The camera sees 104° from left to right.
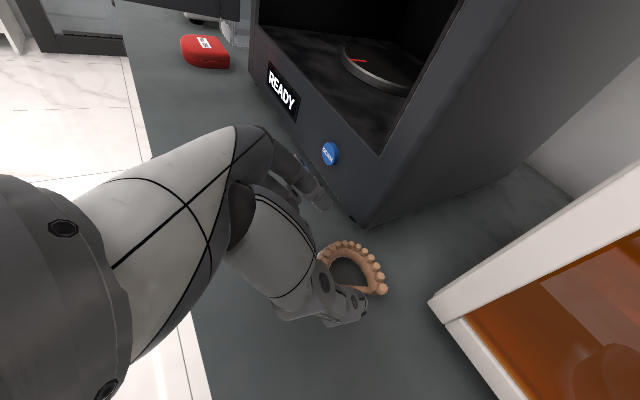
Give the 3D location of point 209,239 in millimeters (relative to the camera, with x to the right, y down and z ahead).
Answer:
(-30, 11, 68)

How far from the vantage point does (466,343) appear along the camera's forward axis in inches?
7.38

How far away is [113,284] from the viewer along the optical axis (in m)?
0.049

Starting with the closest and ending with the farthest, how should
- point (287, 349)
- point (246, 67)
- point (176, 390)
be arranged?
point (287, 349) < point (246, 67) < point (176, 390)

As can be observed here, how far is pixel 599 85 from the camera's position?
28.2 centimetres

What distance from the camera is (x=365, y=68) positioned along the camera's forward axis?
0.300 m

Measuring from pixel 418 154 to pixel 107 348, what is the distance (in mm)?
189

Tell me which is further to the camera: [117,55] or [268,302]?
[117,55]

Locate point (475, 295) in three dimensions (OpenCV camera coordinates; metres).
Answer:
(0.106, 0.065, 0.172)

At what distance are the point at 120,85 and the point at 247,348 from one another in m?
2.236

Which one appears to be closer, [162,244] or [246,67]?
[162,244]

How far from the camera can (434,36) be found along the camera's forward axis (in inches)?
16.36

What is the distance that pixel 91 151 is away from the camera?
132.0 cm

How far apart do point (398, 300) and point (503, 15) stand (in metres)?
0.211

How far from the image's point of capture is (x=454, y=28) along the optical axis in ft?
0.463

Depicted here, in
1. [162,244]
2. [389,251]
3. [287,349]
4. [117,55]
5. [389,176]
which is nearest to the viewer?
[162,244]

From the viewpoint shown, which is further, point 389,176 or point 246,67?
point 246,67

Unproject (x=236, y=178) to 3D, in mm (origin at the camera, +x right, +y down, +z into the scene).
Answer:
(-29, -8, 89)

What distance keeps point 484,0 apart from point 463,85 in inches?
1.55

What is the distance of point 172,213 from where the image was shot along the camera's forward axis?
0.201 feet

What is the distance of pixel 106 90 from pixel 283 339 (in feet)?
7.185

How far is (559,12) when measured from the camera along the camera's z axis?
14.0cm

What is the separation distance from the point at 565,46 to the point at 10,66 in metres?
2.640
